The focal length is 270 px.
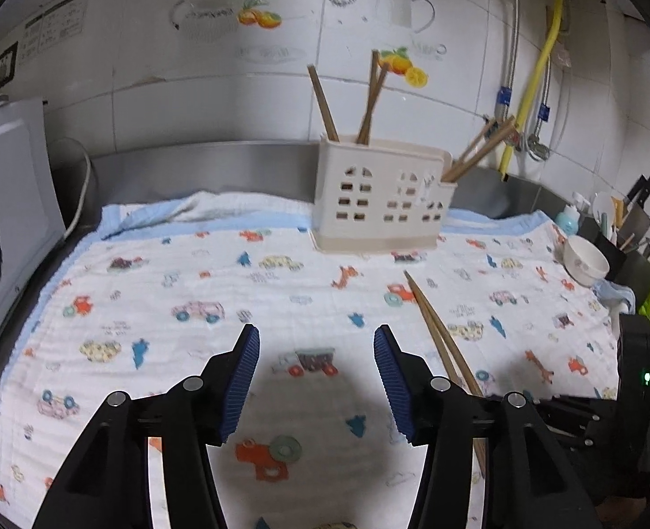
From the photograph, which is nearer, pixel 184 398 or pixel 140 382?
pixel 184 398

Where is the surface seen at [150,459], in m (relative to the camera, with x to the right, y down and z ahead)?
(-0.118, 0.135, 0.121)

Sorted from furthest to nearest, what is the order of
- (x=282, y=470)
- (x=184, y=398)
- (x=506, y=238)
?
(x=506, y=238) → (x=282, y=470) → (x=184, y=398)

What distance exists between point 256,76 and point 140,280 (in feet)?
1.060

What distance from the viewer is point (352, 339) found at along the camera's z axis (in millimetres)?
242

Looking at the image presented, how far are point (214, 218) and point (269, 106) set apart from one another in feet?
0.627

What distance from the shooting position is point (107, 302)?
0.733ft

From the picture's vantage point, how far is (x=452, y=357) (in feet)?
0.759

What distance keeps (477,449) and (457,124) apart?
0.524 meters

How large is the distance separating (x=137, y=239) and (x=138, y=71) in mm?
264

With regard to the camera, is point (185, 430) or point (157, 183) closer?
point (185, 430)

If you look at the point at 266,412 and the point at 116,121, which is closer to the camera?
the point at 266,412

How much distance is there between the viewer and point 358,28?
30.4 cm

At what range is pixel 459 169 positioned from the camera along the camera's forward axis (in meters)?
0.317

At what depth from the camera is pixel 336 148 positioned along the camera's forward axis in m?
0.272

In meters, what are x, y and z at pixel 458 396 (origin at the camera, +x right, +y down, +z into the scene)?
(0.040, 0.039, 0.067)

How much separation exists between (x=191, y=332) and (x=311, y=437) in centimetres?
13.8

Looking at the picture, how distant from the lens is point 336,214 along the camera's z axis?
326 mm

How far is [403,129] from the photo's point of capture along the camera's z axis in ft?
1.404

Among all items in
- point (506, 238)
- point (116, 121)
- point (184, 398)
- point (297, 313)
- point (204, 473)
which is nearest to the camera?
point (204, 473)

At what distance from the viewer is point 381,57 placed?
34.1cm

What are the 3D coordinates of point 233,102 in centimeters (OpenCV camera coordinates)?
(-13.6, -24.2, 34.1)

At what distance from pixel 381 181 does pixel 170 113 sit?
1.078 ft
